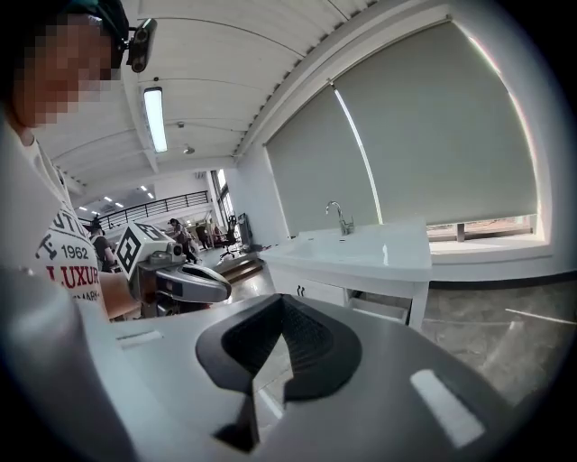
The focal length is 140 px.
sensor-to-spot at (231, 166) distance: 10.9 ft
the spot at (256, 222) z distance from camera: 11.4 ft
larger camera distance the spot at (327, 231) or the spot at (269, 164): The spot at (269, 164)
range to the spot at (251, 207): 11.2 ft
